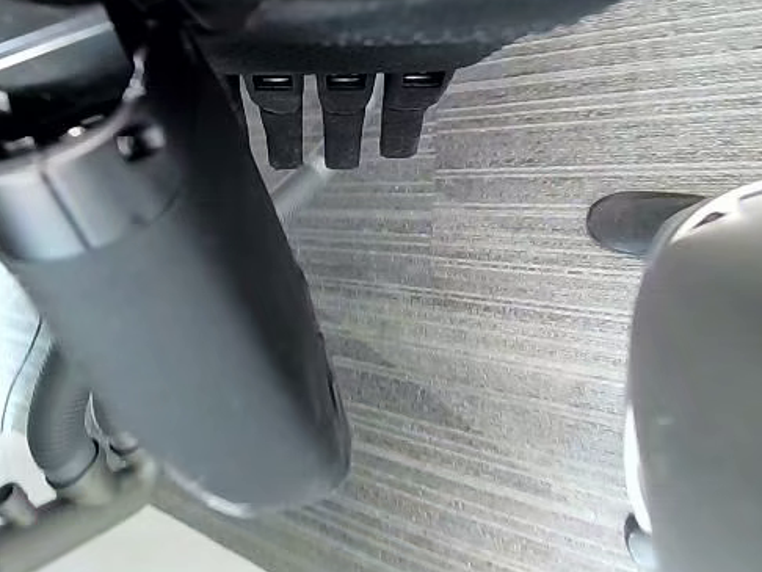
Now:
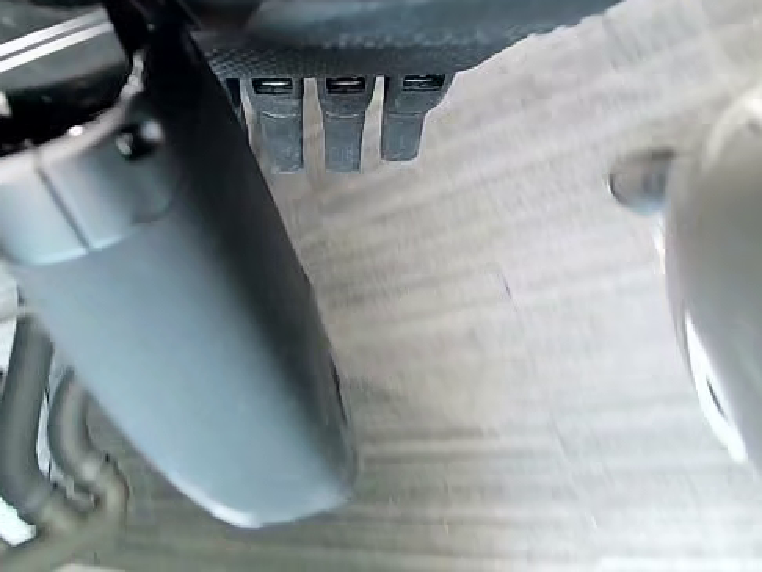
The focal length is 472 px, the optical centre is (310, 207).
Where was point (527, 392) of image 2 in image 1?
[612, 463]
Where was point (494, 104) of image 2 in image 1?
[713, 138]
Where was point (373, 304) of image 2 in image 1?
[458, 309]
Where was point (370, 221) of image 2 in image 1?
[489, 219]
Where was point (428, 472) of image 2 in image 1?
[460, 496]
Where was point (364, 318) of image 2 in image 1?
[441, 320]
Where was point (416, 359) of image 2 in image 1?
[489, 383]
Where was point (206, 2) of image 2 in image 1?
on the gripper
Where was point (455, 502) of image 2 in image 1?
[479, 534]
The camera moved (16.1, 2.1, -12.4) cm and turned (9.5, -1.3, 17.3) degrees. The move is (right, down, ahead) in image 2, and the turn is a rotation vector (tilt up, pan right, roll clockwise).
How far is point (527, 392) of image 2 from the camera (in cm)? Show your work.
Match in image 1: (612, 463)
Lens distortion: small
Without the rotation = (612, 463) rotated by (-9.5, 1.3, -17.3) degrees = (740, 459)
Disparity in x = 740 - 527 = 213 px
Pixels from centre = 740 - 310 = 430 px
Depth = (focal length * move right - pixels from centre * move ahead) / disparity = (472 * 16.1 - 430 * (-12.4)) / 213 = (7599.2 - (-5332)) / 213 = 12931.2 / 213 = 60.7 cm
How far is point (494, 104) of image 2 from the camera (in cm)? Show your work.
Match in image 1: (713, 138)
Lens distortion: small
Without the rotation = (713, 138) rotated by (-9.5, 1.3, -17.3) degrees = (692, 99)
Disparity in x = 692 - 494 = 198 px
Pixels from centre = 692 - 310 = 382 px
Depth = (focal length * move right - pixels from centre * move ahead) / disparity = (472 * 16.1 - 382 * (-12.4)) / 198 = (7599.2 - (-4736.8)) / 198 = 12336 / 198 = 62.3 cm
